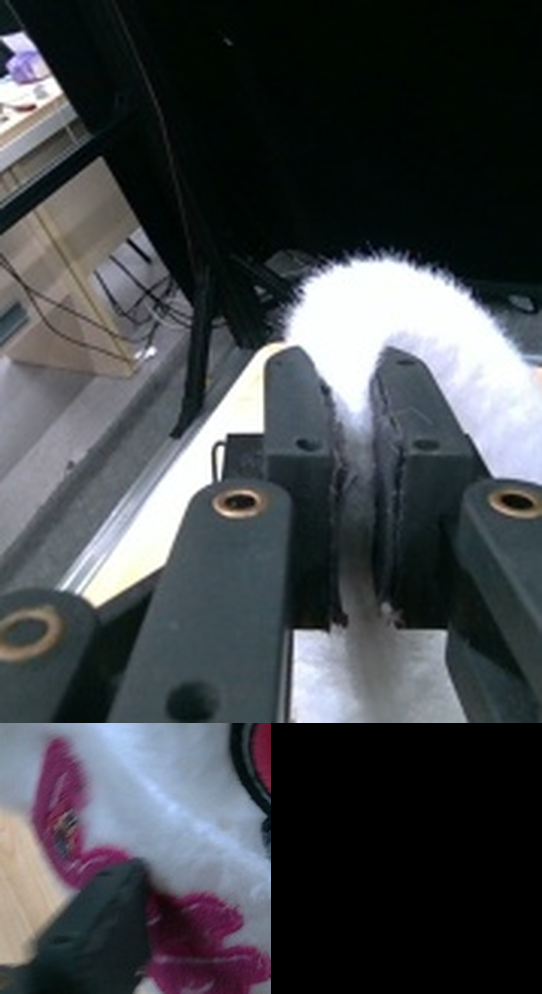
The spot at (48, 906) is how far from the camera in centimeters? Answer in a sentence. The spot at (48, 906) sits about 38.9 cm away.
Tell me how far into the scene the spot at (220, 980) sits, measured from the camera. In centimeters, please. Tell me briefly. Maybe 11.8 cm.
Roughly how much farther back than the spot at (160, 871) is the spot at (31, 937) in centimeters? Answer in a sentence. The spot at (31, 937) is farther by 26.2 cm.
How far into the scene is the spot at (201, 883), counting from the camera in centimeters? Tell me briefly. Depth: 11.0 cm.
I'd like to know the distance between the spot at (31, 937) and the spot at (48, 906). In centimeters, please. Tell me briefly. Somewhere around 3.0 cm.
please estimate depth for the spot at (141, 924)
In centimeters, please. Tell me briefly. About 9.3 cm from the camera.
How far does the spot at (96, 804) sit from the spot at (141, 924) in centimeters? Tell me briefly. Best guess: 4.6 cm.
